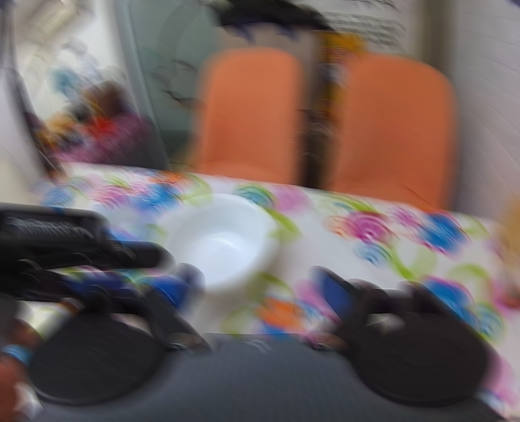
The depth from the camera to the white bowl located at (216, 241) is 28.1 cm.
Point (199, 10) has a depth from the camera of 92.7 cm.
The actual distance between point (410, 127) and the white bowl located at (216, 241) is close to 62.8 cm.
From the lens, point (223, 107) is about 74.5 cm away.
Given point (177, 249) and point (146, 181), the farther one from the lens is point (146, 181).
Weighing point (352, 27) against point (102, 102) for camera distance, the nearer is point (352, 27).
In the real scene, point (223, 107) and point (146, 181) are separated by 45.6 cm, point to point.
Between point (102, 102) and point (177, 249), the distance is 177.9 cm.
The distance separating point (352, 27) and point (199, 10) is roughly 78.9 cm.
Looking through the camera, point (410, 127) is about 57.0 cm away.
